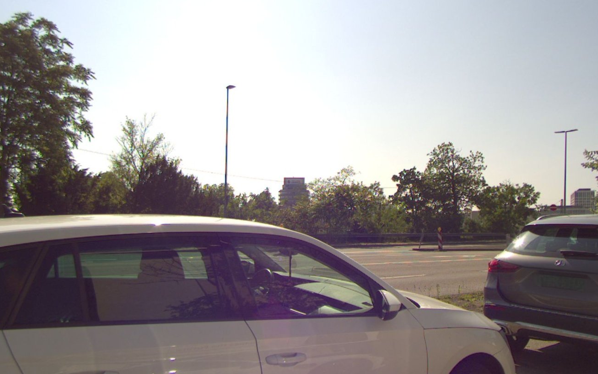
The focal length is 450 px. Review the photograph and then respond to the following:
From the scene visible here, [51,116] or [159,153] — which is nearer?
[51,116]

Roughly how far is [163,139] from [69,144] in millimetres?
7992

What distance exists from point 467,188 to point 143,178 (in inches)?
1372

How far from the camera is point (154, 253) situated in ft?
6.89

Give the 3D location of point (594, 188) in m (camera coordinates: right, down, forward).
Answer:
(8.16, 0.07, 13.08)

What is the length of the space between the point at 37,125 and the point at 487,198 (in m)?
43.3

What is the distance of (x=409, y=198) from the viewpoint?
45.5 meters

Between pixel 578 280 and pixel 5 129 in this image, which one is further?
pixel 5 129

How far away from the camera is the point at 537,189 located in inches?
2313

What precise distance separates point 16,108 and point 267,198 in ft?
53.5

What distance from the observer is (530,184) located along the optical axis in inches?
2397

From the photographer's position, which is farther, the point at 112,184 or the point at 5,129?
the point at 112,184

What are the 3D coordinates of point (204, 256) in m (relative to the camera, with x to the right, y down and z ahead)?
(-0.46, 0.32, 2.15)

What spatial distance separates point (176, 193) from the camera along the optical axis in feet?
105

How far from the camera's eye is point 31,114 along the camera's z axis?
24704 mm

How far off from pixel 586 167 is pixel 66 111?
2481 cm

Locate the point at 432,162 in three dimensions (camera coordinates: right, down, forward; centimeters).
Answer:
(1432, -251, 5022)

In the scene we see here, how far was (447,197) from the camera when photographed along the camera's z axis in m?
51.6

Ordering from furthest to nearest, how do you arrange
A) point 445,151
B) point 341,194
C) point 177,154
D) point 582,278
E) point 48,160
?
point 445,151 → point 341,194 → point 177,154 → point 48,160 → point 582,278

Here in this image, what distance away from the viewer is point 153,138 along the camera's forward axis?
30073 mm

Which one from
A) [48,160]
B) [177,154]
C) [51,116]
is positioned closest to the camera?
[51,116]

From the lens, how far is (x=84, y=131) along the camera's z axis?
27458 millimetres

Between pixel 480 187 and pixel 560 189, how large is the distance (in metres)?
10.1
